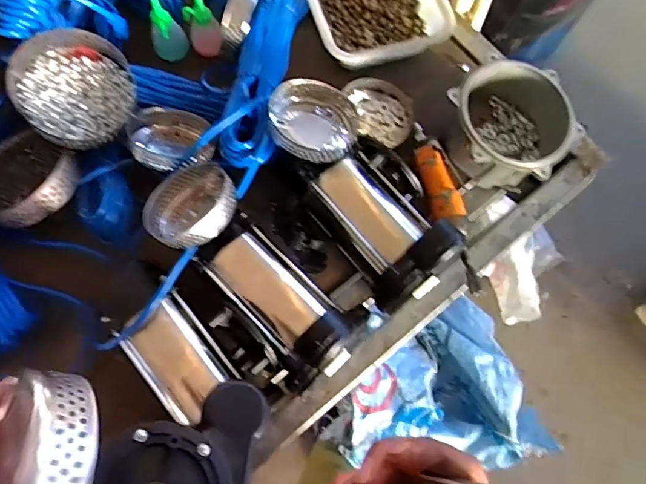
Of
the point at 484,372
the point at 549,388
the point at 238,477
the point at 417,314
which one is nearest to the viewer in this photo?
the point at 238,477

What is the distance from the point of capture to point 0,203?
0.571 metres

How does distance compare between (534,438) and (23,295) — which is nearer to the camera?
(23,295)

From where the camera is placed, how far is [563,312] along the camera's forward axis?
159.9cm

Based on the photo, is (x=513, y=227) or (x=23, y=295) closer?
(x=23, y=295)

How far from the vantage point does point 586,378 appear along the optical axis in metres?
1.528

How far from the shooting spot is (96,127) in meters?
0.568

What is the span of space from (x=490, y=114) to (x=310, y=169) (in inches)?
11.56

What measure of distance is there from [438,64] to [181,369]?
566mm

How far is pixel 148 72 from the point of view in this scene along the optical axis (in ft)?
1.949

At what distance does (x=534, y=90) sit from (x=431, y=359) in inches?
23.05

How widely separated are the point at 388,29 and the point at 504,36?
2.948 feet

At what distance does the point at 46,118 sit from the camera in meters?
0.559

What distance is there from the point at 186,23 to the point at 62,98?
8.09 inches

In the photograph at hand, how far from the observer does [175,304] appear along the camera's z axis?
52.1 centimetres

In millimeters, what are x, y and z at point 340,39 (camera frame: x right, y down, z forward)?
(26, -301, 697)

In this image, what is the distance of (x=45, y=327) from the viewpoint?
1.829 feet

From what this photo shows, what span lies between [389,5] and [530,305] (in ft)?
3.165

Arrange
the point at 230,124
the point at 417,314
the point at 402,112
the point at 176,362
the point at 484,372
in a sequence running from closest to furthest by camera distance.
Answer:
the point at 176,362 < the point at 230,124 < the point at 417,314 < the point at 402,112 < the point at 484,372

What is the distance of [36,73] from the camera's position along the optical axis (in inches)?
22.39

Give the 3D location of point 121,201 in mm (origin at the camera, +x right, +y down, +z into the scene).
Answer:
(-257, -51, 591)

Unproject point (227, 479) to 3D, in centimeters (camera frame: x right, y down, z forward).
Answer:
(-7.2, 18.0, 35.4)
